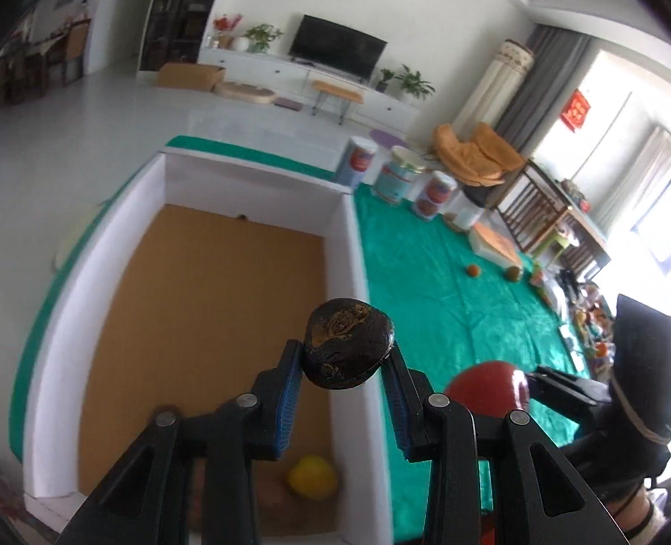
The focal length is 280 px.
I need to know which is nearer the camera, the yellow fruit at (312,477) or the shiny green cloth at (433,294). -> The yellow fruit.
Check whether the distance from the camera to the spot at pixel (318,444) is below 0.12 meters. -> Nope.
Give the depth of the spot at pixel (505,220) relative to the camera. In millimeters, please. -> About 2255 millimeters.
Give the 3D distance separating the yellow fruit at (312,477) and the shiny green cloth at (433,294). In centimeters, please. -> About 39 centimeters.
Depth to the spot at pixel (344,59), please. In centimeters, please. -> About 214 centimeters.
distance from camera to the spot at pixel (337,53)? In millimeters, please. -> About 2094 millimeters.
